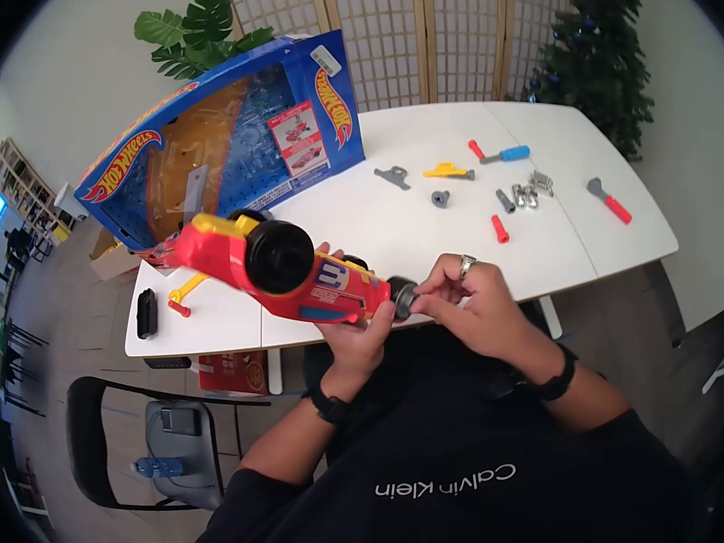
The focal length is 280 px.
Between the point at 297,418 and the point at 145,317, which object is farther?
the point at 145,317

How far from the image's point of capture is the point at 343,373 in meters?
0.309

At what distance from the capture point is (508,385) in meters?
0.270

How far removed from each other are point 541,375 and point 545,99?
3.935 feet

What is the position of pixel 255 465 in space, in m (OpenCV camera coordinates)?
(-0.151, 0.268, 0.296)

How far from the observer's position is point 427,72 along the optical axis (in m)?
1.037

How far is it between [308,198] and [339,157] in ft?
0.348

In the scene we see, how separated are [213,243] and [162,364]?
0.499m

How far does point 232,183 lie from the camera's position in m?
0.527

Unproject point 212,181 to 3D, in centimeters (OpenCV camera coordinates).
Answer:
(-30.9, -18.5, 49.2)

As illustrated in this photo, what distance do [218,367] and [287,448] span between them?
691mm

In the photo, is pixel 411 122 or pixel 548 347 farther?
pixel 411 122

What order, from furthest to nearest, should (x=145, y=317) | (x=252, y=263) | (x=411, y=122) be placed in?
1. (x=411, y=122)
2. (x=145, y=317)
3. (x=252, y=263)

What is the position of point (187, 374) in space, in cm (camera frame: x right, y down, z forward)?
(-90.6, 52.5, 116.3)

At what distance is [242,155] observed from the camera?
1.586 ft

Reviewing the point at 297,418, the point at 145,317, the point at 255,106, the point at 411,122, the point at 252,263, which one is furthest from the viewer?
the point at 411,122

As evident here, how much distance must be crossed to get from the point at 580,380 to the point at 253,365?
1.095m

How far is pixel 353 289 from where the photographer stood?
0.236 metres

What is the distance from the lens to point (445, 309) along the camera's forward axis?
243mm

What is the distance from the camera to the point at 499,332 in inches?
9.17

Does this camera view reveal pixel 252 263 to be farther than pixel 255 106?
No

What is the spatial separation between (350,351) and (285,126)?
1.238 ft

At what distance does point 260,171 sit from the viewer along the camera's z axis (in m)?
0.536
